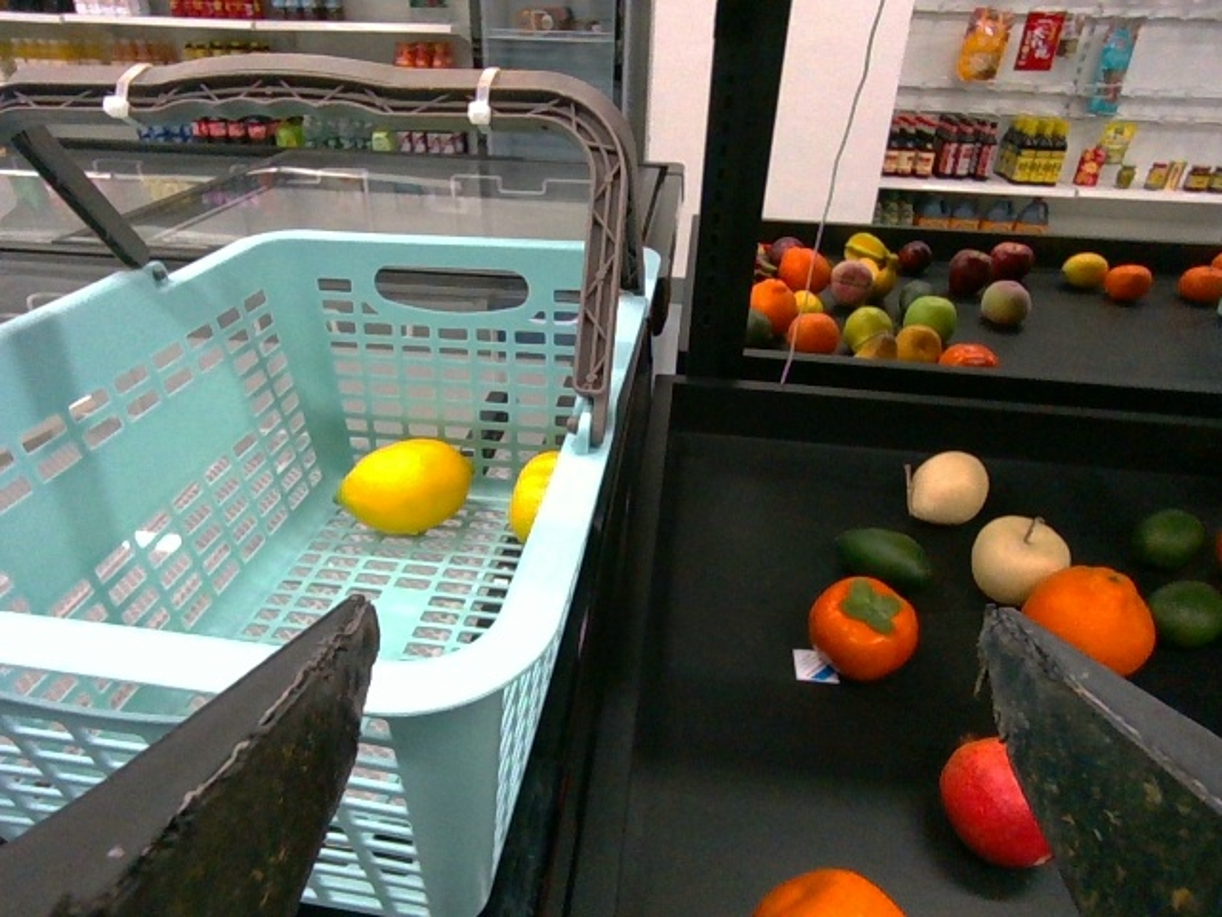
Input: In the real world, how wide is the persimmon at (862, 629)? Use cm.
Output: The breadth of the persimmon at (862, 629) is about 8.5 cm.
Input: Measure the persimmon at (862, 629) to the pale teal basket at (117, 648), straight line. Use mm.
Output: A straight line from the persimmon at (862, 629) to the pale teal basket at (117, 648) would be 544 mm long.
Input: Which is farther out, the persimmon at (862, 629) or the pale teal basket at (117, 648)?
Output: Of the persimmon at (862, 629) and the pale teal basket at (117, 648), the more distant from the viewpoint is the persimmon.
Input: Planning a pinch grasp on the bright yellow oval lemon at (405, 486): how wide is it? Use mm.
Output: The span of the bright yellow oval lemon at (405, 486) from edge to edge is 68 mm.
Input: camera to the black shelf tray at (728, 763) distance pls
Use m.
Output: The camera is separated from the black shelf tray at (728, 763) by 0.566 m.
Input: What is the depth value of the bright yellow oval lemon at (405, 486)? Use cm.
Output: The bright yellow oval lemon at (405, 486) is at a depth of 49.5 cm.
